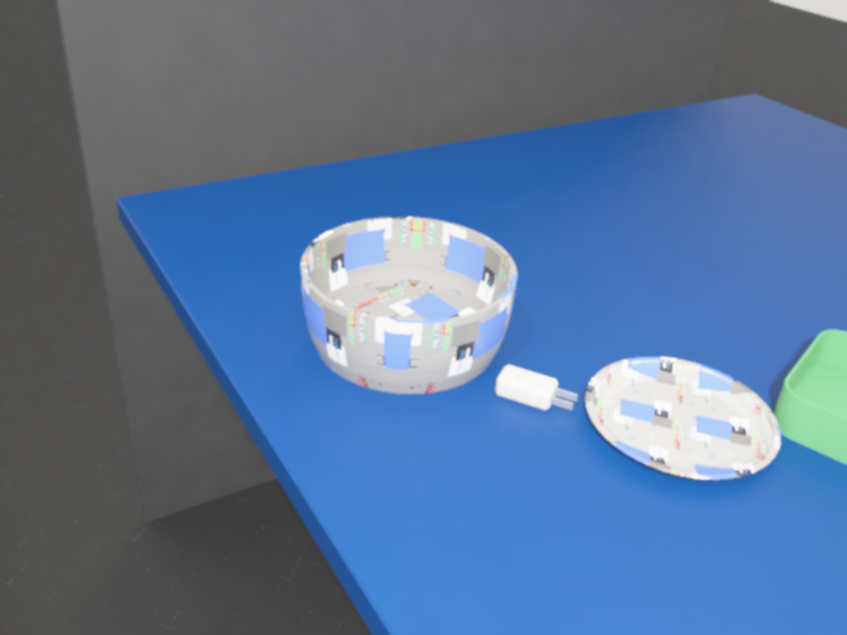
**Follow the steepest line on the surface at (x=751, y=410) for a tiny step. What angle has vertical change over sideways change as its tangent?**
24 deg

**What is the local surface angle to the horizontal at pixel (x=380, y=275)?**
76 deg

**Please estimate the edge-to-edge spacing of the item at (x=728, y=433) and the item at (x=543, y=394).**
0.007 meters

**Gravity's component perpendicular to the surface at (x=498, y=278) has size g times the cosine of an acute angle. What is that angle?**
87 deg

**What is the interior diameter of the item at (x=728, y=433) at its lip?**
0.144 meters

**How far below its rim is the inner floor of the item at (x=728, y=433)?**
0.009 meters

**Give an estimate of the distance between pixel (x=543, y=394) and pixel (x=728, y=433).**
0.151 meters

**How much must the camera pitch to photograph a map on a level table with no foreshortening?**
57 deg

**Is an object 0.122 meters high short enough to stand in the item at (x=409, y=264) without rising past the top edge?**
no

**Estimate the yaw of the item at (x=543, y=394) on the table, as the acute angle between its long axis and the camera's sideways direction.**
25 deg

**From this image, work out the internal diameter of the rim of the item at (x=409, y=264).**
0.177 meters

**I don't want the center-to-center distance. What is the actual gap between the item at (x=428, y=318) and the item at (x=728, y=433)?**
0.082 meters

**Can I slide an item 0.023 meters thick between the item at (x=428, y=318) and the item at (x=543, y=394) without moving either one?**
no

